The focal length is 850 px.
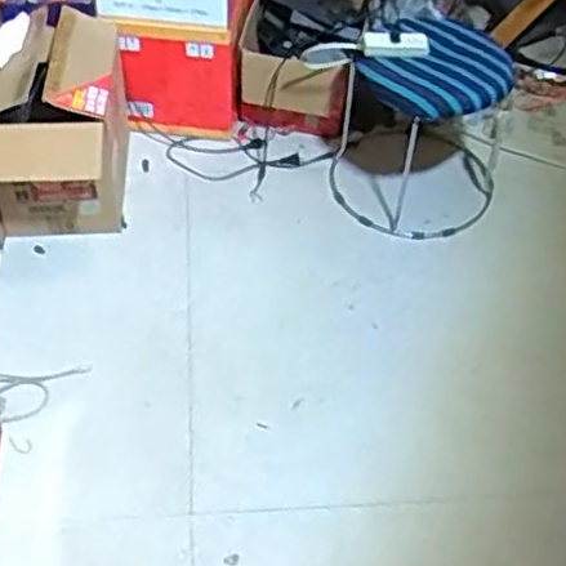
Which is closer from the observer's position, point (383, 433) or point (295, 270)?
point (383, 433)

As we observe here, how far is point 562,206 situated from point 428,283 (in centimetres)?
35.2

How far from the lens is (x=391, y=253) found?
5.648 feet

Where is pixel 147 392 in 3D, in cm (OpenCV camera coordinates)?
(-23.6, 19.1, 148.9)

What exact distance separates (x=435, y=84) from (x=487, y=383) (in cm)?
55.3

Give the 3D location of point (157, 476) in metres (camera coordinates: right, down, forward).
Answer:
(-0.203, 0.313, 1.390)

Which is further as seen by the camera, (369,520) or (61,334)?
(61,334)

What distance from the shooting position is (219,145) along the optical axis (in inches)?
74.36

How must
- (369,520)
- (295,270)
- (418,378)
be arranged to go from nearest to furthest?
(369,520), (418,378), (295,270)

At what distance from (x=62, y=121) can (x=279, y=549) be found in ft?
2.680

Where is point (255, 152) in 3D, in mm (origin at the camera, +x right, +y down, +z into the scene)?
(-60, -290, 1879)

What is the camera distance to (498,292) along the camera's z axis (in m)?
1.653

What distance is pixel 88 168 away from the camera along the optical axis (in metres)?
1.484

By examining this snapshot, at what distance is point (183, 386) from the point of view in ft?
4.899

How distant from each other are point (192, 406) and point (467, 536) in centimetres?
48.9

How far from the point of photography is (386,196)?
1.800 m

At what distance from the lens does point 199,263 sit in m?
1.703

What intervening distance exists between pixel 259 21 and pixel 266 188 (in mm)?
398

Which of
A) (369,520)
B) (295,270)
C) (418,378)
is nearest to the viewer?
(369,520)

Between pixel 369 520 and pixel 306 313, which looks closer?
pixel 369 520

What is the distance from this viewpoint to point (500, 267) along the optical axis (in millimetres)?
1696

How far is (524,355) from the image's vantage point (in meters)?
1.550

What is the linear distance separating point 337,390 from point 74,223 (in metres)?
0.622
